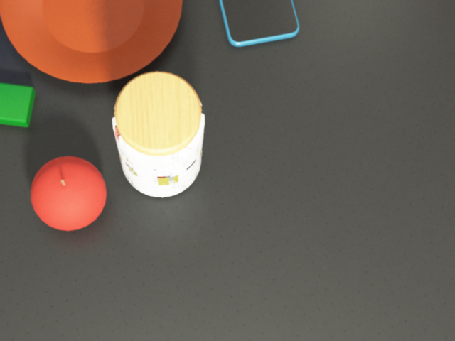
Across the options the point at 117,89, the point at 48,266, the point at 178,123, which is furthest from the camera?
the point at 117,89

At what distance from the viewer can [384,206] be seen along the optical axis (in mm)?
805

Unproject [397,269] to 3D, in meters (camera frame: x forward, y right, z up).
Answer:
(0.788, 0.163, -0.095)

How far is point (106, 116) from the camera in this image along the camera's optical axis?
815 millimetres

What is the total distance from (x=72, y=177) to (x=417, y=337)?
13.91 inches

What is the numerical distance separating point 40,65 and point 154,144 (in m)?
0.21

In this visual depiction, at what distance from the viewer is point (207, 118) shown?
2.691 ft

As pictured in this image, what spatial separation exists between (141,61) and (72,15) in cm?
9.3

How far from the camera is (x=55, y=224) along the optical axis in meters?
0.74

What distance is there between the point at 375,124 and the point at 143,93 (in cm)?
26.7

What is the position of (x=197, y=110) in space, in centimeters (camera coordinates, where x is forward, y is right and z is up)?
(67.4, -2.4, 4.9)

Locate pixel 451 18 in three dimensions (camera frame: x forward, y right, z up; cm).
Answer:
(86.8, 23.7, 16.1)

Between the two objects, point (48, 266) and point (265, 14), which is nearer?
point (48, 266)

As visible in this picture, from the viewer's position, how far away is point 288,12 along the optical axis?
2.788 ft

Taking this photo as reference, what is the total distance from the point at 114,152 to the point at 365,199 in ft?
0.83

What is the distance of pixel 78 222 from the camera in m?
0.74

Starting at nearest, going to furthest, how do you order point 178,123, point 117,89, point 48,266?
point 178,123 → point 48,266 → point 117,89

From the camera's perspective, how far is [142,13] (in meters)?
0.84

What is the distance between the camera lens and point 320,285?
30.68 inches

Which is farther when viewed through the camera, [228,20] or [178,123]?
[228,20]

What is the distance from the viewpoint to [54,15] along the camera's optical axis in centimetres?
83.8

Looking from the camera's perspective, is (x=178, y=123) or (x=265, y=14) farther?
(x=265, y=14)

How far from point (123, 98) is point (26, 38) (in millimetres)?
198
